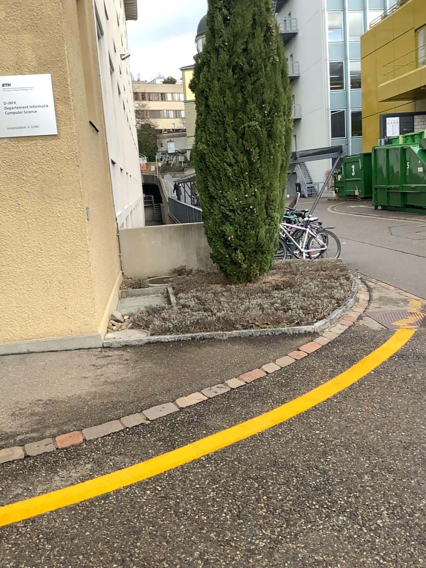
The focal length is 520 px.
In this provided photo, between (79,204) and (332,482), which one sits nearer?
(332,482)

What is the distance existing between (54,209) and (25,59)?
1.28 m

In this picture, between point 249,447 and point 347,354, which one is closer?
point 249,447

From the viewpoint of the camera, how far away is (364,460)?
2885 mm

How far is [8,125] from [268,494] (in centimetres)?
364

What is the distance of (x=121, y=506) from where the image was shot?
101 inches

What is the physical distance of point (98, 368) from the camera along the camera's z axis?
4341mm

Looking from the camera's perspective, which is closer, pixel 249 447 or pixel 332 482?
pixel 332 482

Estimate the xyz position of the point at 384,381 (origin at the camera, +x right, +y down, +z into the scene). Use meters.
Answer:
(1.27, 0.72, 3.89)

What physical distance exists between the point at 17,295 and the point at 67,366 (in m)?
0.86

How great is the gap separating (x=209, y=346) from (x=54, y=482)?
7.33 feet

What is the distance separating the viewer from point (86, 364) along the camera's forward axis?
4.47 m

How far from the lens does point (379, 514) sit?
7.98 ft

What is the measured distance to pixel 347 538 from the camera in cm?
228

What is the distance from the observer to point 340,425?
3.28 m

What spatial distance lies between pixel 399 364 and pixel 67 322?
2924 millimetres

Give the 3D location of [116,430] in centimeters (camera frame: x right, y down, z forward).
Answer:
(-61, 92, 333)

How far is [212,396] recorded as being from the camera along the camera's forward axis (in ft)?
12.5

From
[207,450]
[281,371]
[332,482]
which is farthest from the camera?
[281,371]

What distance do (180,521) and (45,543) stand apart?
0.59m

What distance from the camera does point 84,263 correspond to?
4806mm

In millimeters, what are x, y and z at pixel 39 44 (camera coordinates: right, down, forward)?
(-1484, -2054, 4433)

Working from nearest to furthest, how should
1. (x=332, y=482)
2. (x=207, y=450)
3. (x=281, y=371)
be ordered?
1. (x=332, y=482)
2. (x=207, y=450)
3. (x=281, y=371)
